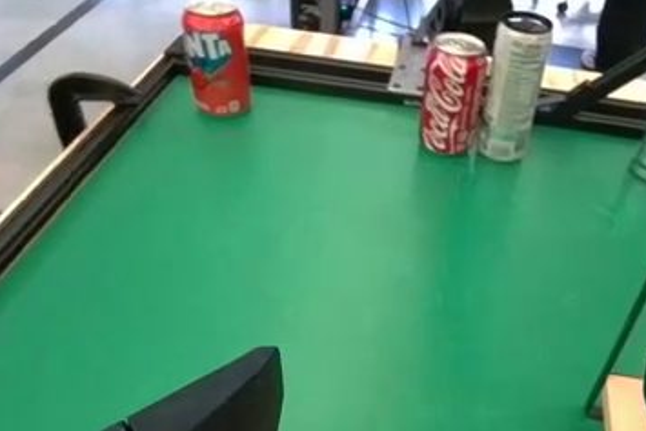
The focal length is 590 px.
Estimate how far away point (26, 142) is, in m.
2.02
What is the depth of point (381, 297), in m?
0.51
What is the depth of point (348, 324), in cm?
48.7
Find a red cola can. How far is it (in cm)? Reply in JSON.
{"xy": [455, 57], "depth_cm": 60.2}
